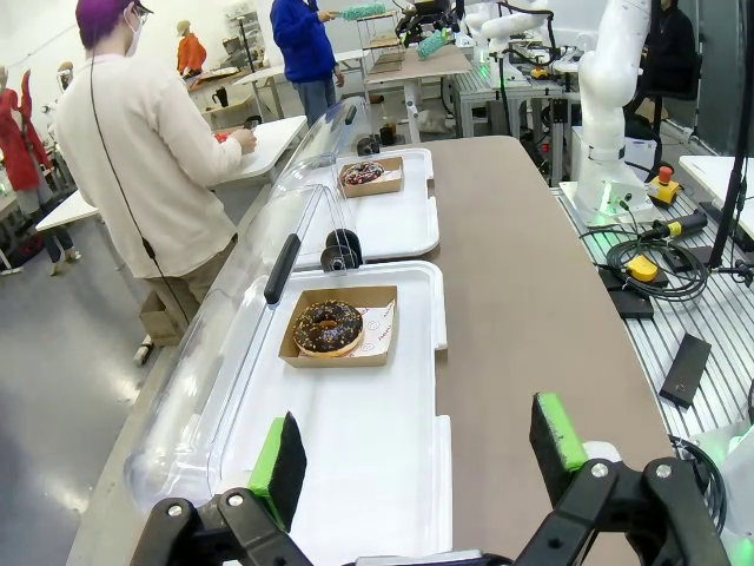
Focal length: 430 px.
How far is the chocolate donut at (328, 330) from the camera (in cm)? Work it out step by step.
Real size ≈ 8.9 cm
Edges: (295, 328), (362, 328)
Size in pixels = 362 − 295 = 67 px
Distance from the camera = focal length × real size ÷ size in pixels = 430 × 8.9 ÷ 67 = 57.1 cm
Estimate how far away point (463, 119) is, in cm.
235.7
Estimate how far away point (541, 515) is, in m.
0.345
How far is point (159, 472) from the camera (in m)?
0.264
